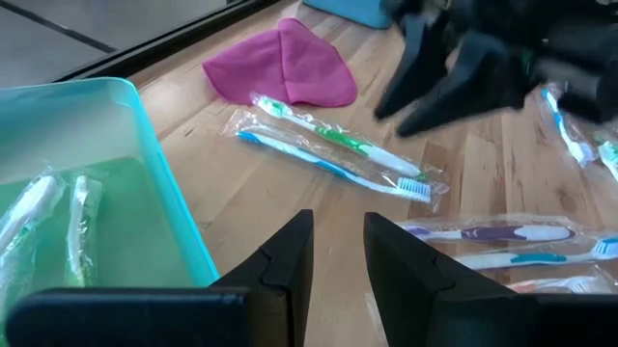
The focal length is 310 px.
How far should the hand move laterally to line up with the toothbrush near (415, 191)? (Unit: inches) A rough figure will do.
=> 3 inches to the right
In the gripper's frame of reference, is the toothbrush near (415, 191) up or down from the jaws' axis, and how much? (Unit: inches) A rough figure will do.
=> 2 inches down
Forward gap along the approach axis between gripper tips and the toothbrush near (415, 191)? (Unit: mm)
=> About 160 millimeters
